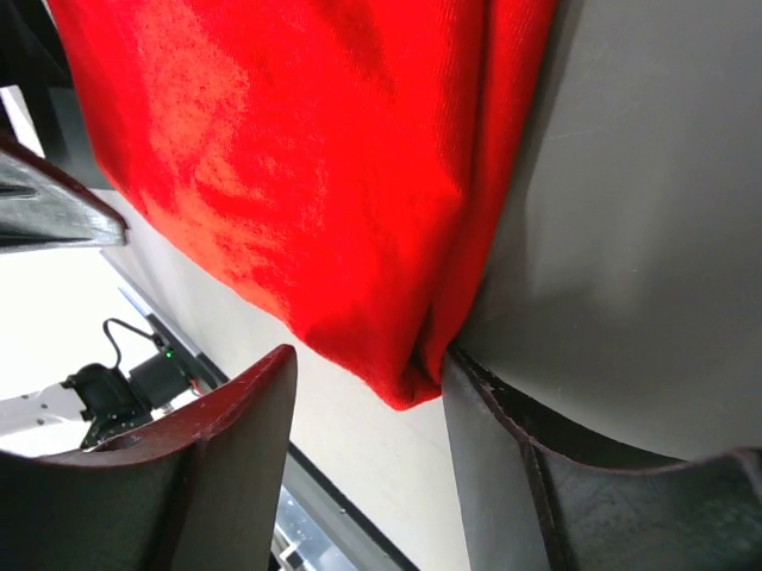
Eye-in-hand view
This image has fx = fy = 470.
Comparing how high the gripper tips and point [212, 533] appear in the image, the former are higher.
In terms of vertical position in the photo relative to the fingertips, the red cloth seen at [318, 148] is further up.
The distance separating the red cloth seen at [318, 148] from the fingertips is 0.067 m.
